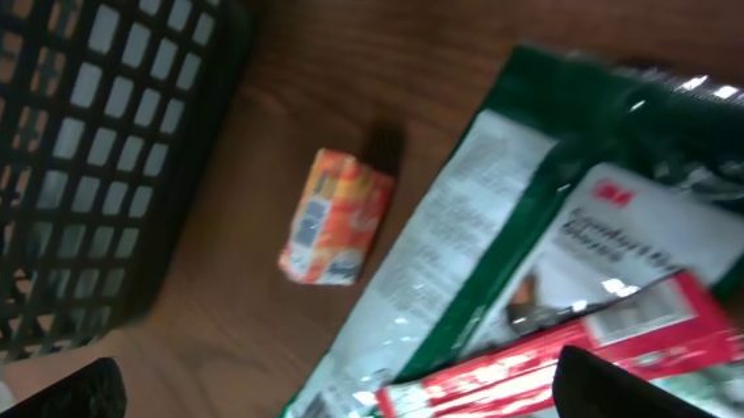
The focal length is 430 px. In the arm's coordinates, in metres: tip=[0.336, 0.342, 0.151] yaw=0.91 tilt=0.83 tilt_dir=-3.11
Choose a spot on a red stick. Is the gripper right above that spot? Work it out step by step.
Red stick: pixel (515, 373)
Spot straight below the gripper: (490, 350)
Gap right in the image ≈ 0.012 m
Gap up in the image ≈ -0.010 m
Image right, in the arm's axes = (cos(yaw), sin(yaw)) = (cos(0.91), sin(0.91)) = (0.614, 0.790)
Image up, in the arm's axes = (-sin(yaw), cos(yaw)) = (-0.790, 0.614)
Move = gap right × image right + gap up × image up = 0.012 × (0.614, 0.790) + (-0.010) × (-0.790, 0.614) = (0.015, 0.003) m
New position = tip + move = (0.336, 0.342) + (0.015, 0.003) = (0.351, 0.345) m
Length of the move = √(0.015² + 0.003²) = 0.015 m
Lined up (within 0.02 m)? 0.015 < 0.02, so yes
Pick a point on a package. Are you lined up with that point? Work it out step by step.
Package: pixel (479, 224)
Spot straight below the gripper: (490, 350)
Gap right in the image ≈ -0.005 m
Gap up in the image ≈ 0.062 m
Image right, in the arm's axes = (cos(yaw), sin(yaw)) = (cos(0.91), sin(0.91)) = (0.614, 0.790)
Image up, in the arm's axes = (-sin(yaw), cos(yaw)) = (-0.790, 0.614)
Move = gap right × image right + gap up × image up = -0.005 × (0.614, 0.790) + 0.062 × (-0.790, 0.614) = (-0.052, 0.034) m
New position = tip + move = (0.336, 0.342) + (-0.052, 0.034) = (0.284, 0.376) m
Length of the move = √((-0.052)² + 0.034²) = 0.062 m
Lined up (within 0.02 m)? 0.062 ≥ 0.02, so no
